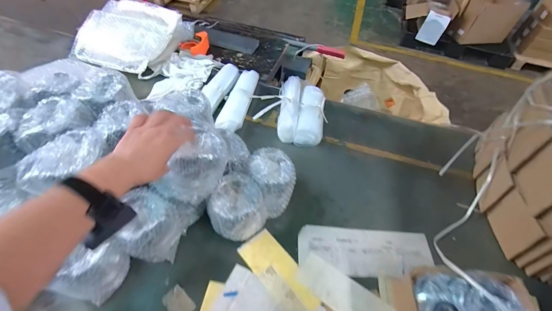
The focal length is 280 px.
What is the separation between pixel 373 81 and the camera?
135.1 centimetres

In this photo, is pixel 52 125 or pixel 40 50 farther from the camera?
pixel 40 50

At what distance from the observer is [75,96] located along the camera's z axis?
0.572 meters

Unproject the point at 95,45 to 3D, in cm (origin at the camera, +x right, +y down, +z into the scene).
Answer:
(-60.8, -37.0, 93.0)

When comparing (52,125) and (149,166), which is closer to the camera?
(149,166)

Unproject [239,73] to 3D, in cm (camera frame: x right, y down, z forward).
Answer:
(-12.2, -27.7, 93.5)

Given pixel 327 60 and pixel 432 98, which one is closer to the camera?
pixel 432 98

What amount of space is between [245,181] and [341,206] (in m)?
0.242

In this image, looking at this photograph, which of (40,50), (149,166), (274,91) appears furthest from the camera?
(40,50)

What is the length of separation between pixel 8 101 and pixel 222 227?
501 millimetres

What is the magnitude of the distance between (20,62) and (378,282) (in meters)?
1.415

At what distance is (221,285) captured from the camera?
54.1 cm

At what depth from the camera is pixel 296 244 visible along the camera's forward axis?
0.605m

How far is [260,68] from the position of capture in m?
1.046

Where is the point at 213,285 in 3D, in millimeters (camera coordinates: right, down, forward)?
(-121, 253, 537)

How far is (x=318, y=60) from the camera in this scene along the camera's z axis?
1295mm

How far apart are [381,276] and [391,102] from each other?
962 mm

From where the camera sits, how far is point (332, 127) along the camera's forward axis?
34.08 inches

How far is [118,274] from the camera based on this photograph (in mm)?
517

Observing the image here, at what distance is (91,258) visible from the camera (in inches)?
17.94

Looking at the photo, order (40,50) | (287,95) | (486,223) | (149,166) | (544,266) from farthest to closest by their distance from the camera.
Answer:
(40,50) > (287,95) > (486,223) > (544,266) > (149,166)

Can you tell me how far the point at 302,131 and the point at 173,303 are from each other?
520 mm

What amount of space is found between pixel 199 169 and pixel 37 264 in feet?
0.858
